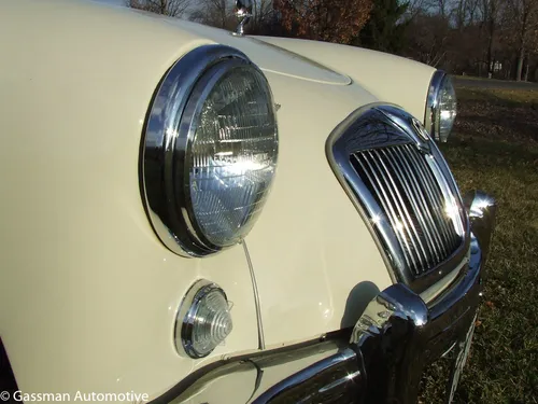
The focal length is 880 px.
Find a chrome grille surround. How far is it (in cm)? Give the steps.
Pixel: (401, 192)
Endpoints: (358, 110), (442, 276)
Apparent span = sqrt((442 - 358)^2 + (276 - 110)^2) = 186 px
Actual span: about 36.7 cm
Depth = focal length * actual span / apparent span = 880 * 36.7 / 186 = 173.6 cm
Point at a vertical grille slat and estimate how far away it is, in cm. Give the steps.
Pixel: (410, 203)
Endpoints: (380, 148), (442, 261)
Apparent span = sqrt((442 - 380)^2 + (261 - 148)^2) = 129 px
Actual span: about 25.5 cm
Depth = focal length * actual span / apparent span = 880 * 25.5 / 129 = 174.0 cm
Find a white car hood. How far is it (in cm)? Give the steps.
Pixel: (264, 54)
Endpoints: (137, 11), (350, 82)
Apparent span = sqrt((350 - 137)^2 + (82 - 11)^2) = 225 px
Actual span: about 47.6 cm
Depth = focal length * actual span / apparent span = 880 * 47.6 / 225 = 186.2 cm
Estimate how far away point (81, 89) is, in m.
1.319
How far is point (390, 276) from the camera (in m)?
1.644
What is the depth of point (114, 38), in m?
1.368
